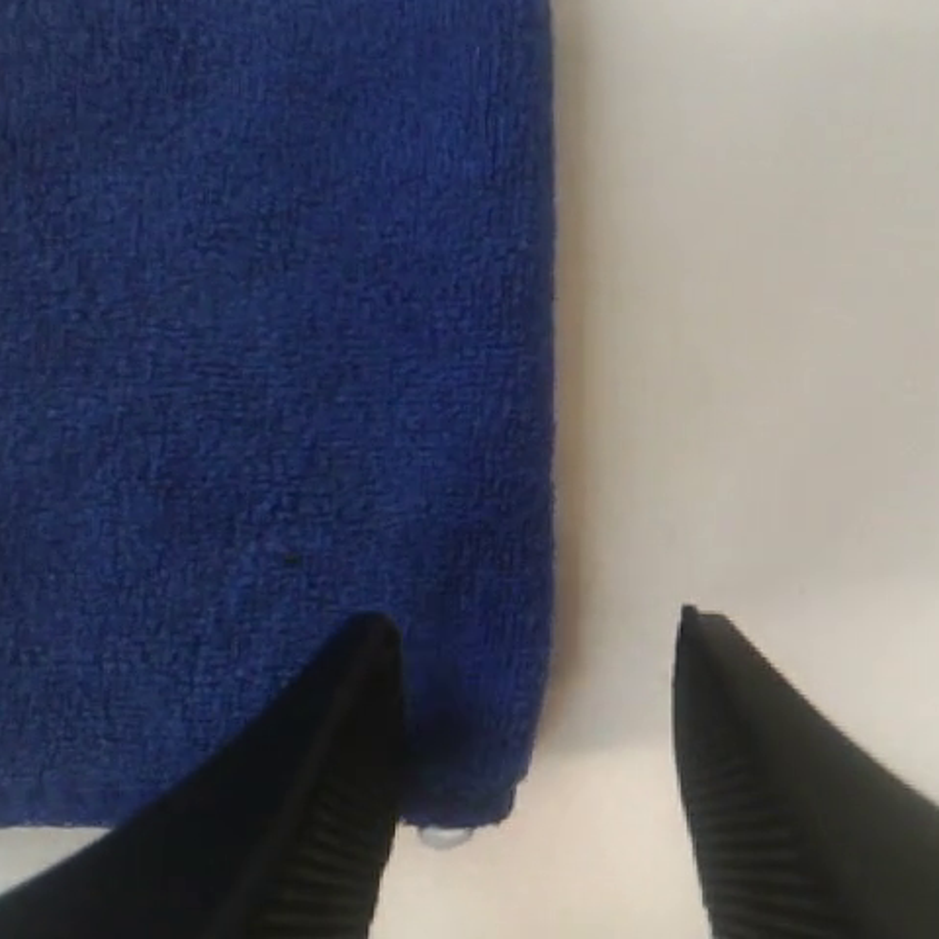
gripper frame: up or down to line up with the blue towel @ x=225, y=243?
Up
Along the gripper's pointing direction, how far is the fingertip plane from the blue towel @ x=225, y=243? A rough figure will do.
3cm
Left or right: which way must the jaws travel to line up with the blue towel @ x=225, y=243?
Left
